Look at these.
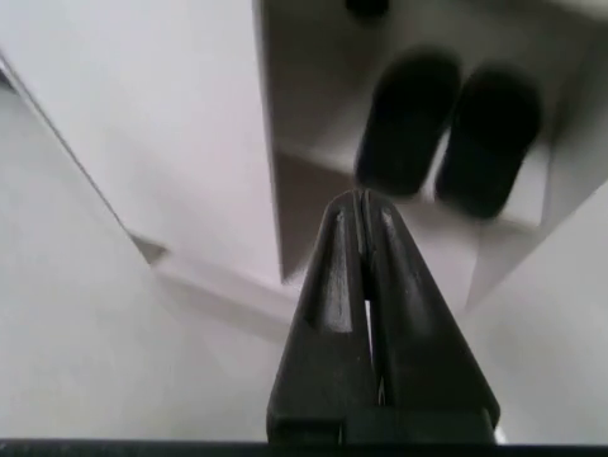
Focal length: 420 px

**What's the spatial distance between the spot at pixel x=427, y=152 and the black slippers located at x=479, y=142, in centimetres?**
6.3 centimeters or so.

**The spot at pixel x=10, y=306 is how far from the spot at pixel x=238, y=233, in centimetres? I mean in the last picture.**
roughly 63.3 centimeters

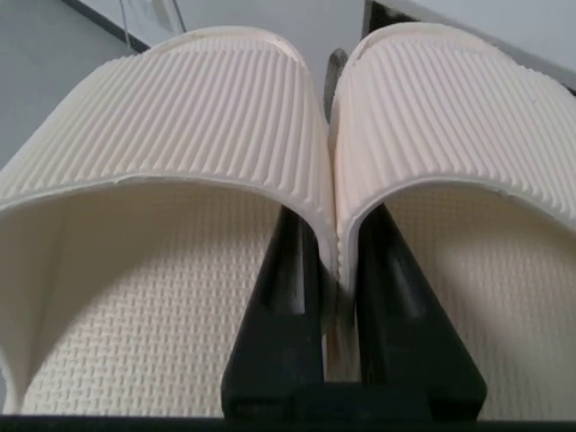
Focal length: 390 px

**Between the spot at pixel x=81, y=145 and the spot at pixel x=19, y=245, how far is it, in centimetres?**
My estimate is 4.4 centimeters.

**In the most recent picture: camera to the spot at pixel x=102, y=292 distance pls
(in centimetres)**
It's roughly 16.6 centimeters from the lens.

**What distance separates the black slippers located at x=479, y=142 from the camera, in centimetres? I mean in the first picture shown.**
48.9 centimeters or so.

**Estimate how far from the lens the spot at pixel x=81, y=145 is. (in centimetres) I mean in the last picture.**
14.1 centimeters.

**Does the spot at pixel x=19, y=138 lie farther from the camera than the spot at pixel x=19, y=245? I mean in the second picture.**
yes

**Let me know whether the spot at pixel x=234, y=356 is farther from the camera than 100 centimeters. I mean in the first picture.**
no

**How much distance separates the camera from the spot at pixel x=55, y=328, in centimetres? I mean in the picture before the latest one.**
Estimated at 82.6 centimeters.

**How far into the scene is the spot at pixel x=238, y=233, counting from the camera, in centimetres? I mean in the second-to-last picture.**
About 50.2 centimeters from the camera.

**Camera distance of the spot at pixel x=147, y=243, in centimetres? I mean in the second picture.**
Looks like 17.7 centimeters.

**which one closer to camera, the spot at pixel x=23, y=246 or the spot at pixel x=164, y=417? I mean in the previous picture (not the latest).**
The spot at pixel x=164, y=417 is closest.

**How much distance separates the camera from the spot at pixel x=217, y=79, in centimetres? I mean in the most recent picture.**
I'd estimate 16.6 centimeters.

